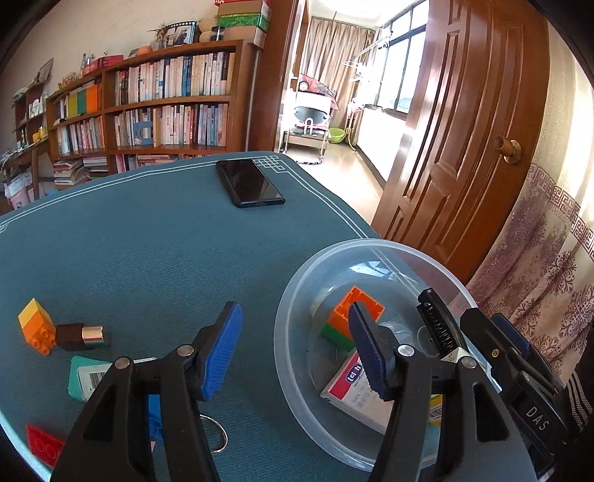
Input: Please tell me the depth of pixel x=403, y=108 as seen from the camera. Measure in centimeters.
Output: That's 222.5 centimetres.
Input: what is distance of pixel x=427, y=179 to the camera
Measure in centimeters.
Output: Somewhere near 83.2 centimetres.
Input: From this vantage point, how far off is pixel x=302, y=200 in centimeters?
Output: Looks like 35.1 centimetres.
Input: Depth reading at pixel x=336, y=437 in centimeters?
Output: Roughly 9.9 centimetres.
Input: Can you tell how far pixel x=286, y=55 is from the camera in centimeters?
Output: It's about 79.0 centimetres away.
Input: Looking at this photo, what's the depth of pixel x=331, y=107 in centimeters?
Output: Approximately 377.5 centimetres.
